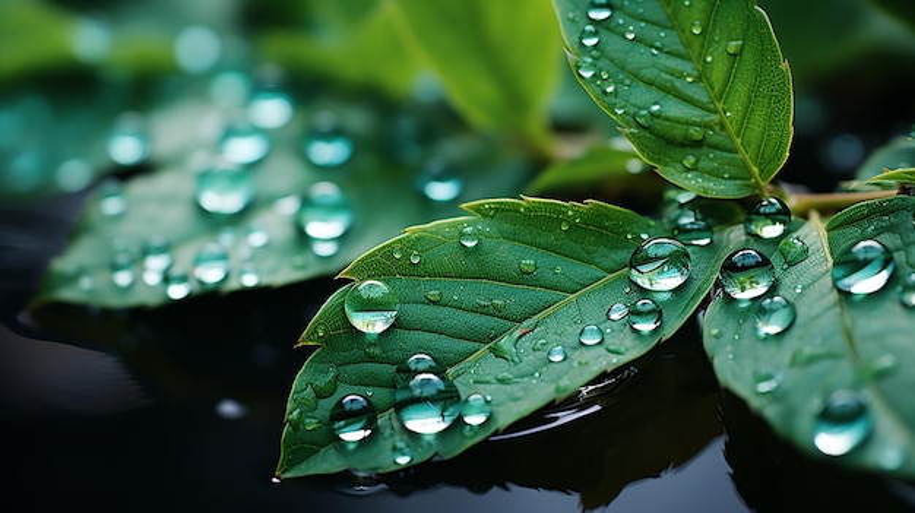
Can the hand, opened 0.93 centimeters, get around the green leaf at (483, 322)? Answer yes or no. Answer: no
